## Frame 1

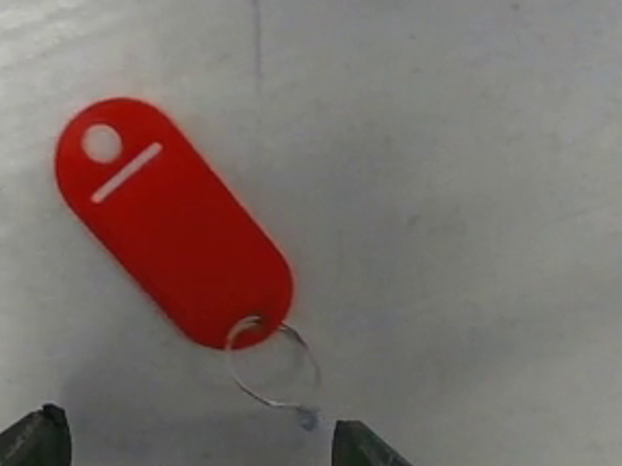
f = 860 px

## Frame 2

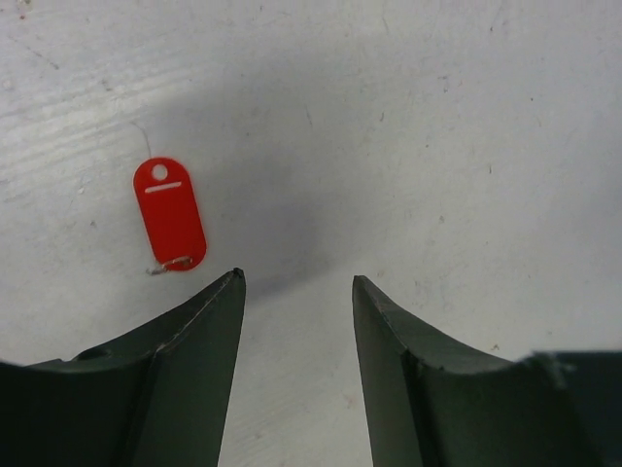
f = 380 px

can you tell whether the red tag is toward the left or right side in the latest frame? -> Left.
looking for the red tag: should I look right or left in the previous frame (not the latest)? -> Left.
